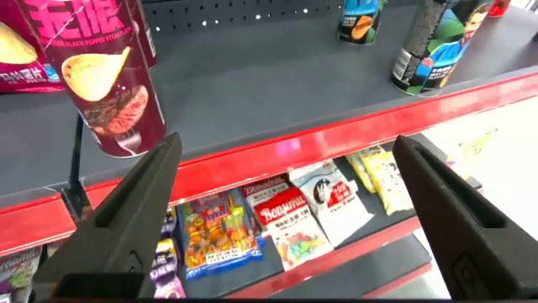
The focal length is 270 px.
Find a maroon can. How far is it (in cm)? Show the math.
Pixel: (100, 76)
Edges: (65, 85), (139, 43)
Apparent size = √((139 - 65)² + (85 - 43)²) = 85 px
Physical size ≈ 6.2 cm
Depth = focal length × physical size / apparent size = 270 × 6.2 / 85 = 19.7 cm
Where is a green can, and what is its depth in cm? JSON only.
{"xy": [429, 50], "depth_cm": 30.8}
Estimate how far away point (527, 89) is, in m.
0.39
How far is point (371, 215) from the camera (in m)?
0.69
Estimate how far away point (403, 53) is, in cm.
33.5
